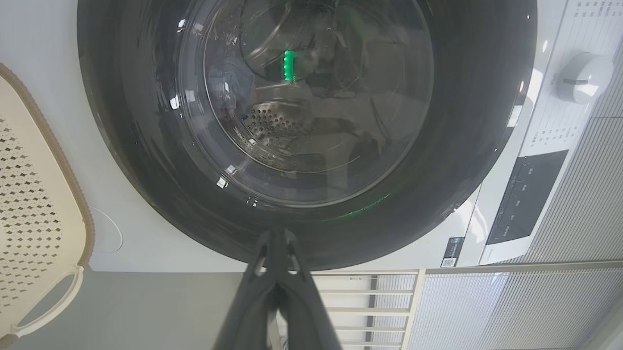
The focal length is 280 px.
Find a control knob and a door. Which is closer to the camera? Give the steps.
Control knob: at (584, 78), depth: about 27.7 cm
Door: at (148, 176), depth: about 33.6 cm
Comparison: 27.7 < 33.6
Closer to the camera: control knob
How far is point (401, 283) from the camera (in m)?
1.473
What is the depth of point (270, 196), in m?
0.379
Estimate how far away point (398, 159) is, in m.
0.334
